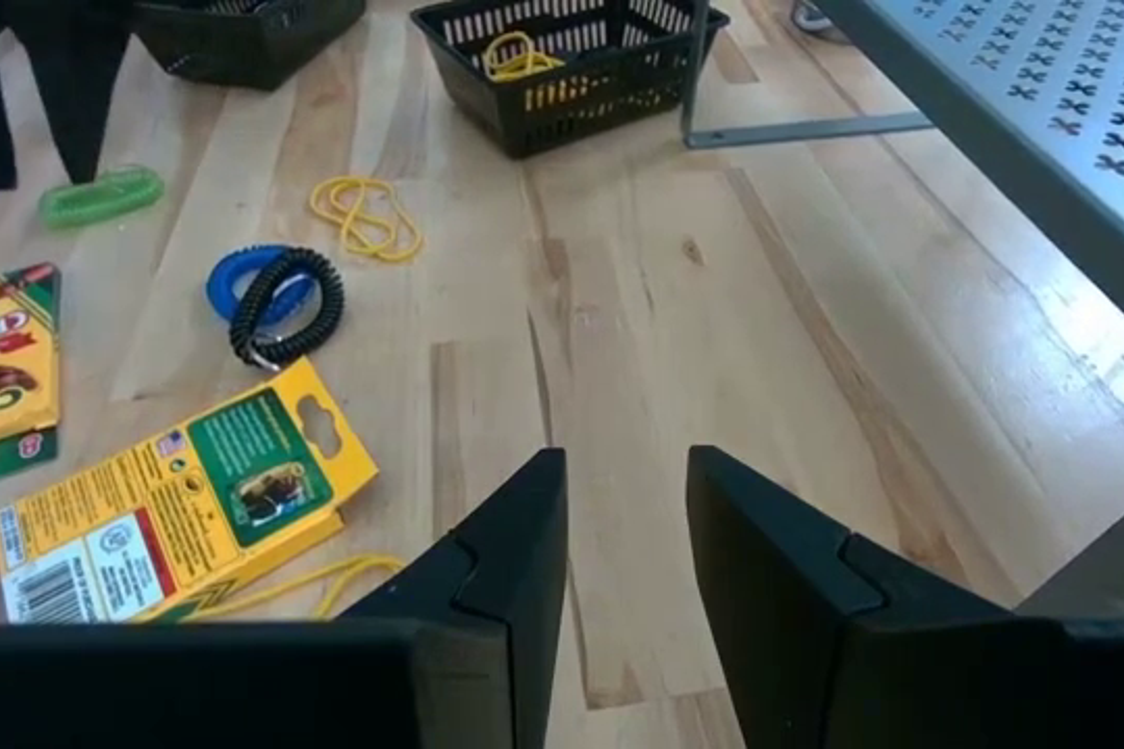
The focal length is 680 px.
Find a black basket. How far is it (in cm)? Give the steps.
Location: (569, 107)
Edge pixels: (444, 79), (685, 79)
Size in pixels = 685 - 444 = 241 px
Physical size ≈ 14.2 cm
Distance = focal length * physical size / size in pixels = 680 * 14.2 / 241 = 40.1 cm
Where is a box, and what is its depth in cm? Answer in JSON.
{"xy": [134, 544], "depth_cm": 21.9}
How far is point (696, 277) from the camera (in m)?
0.320
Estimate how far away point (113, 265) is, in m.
0.328
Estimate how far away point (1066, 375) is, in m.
0.279
